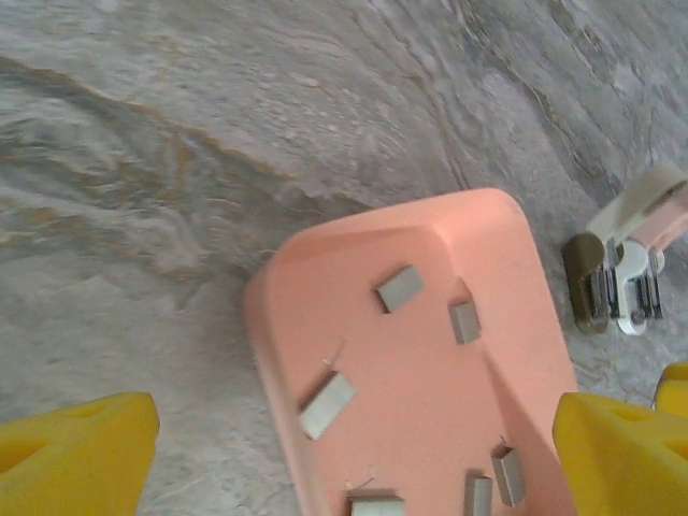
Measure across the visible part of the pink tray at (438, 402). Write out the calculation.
True span ≈ 13.0 cm
Edge pixels: (273, 407), (563, 342)
Apparent span = √((563 - 273)² + (407 - 342)²) = 297 px
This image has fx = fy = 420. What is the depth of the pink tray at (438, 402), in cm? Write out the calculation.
Distance from the camera = focal length · true span / apparent span = 420 · 13.0 / 297 = 18.4 cm
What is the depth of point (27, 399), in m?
0.124
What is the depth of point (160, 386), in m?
0.143
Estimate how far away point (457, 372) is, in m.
0.210
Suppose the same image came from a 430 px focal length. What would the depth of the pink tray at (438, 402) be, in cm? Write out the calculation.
Distance from the camera = focal length · true span / apparent span = 430 · 13.0 / 297 = 18.8 cm
